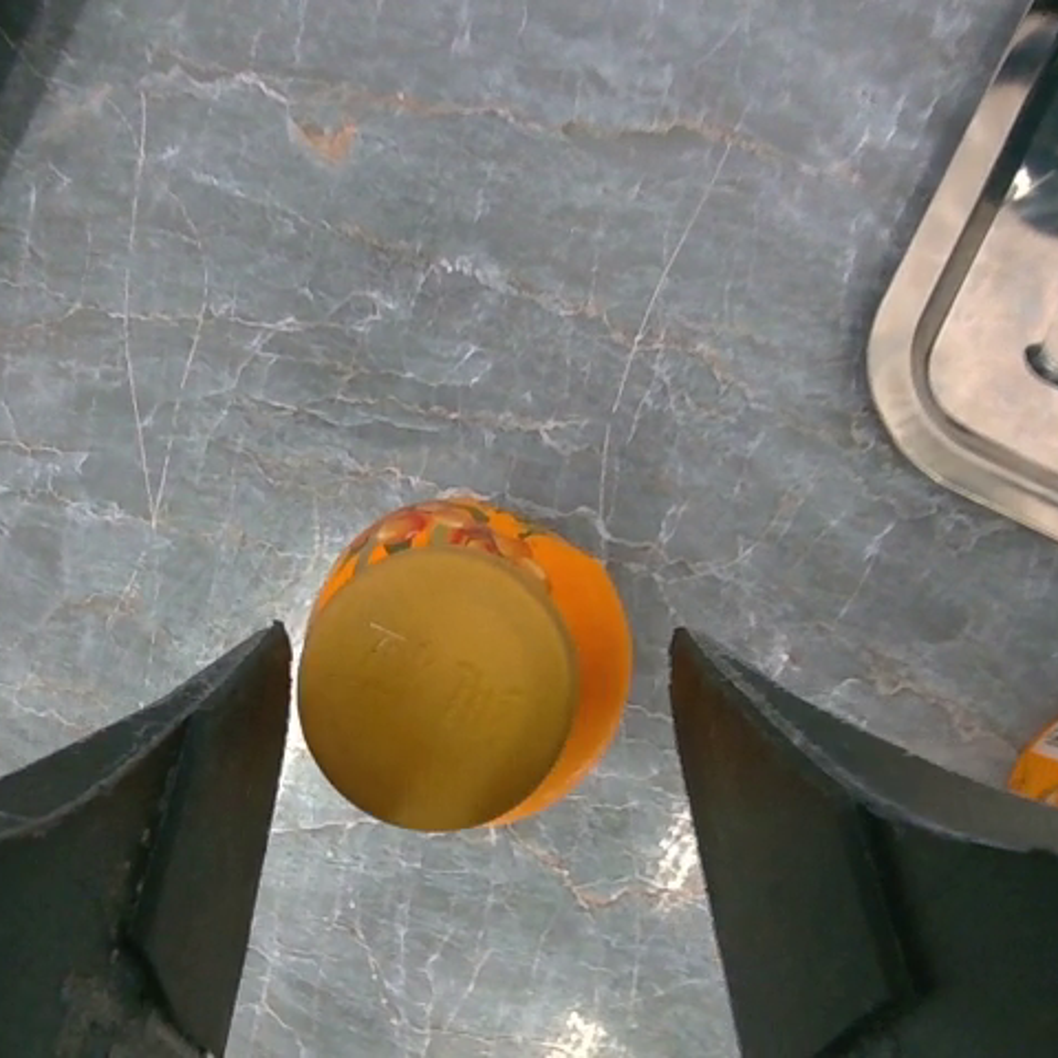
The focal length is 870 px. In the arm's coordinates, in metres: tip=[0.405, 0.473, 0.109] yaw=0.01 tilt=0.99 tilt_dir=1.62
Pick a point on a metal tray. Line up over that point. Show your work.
Metal tray: at (1037, 329)
Where the gripper would land: (480, 650)
Error right in the picture ≈ 0.145 m
Error up in the picture ≈ 0.083 m
Picture right, in the arm's axes = (cos(yaw), sin(yaw)) = (cos(0.01), sin(0.01)) = (1.000, 0.010)
Picture up, in the arm's axes = (-sin(yaw), cos(yaw)) = (-0.010, 1.000)
Move = error right × picture right + error up × picture up = 0.145 × (1.000, 0.010) + 0.083 × (-0.010, 1.000) = (0.144, 0.084) m
Target = tip + move = (0.405, 0.473) + (0.144, 0.084) = (0.549, 0.557) m
Distance to move = √(0.144² + 0.084²) = 0.167 m
Lined up before the move (within 0.02 m)? 0.167 ≥ 0.02, so no
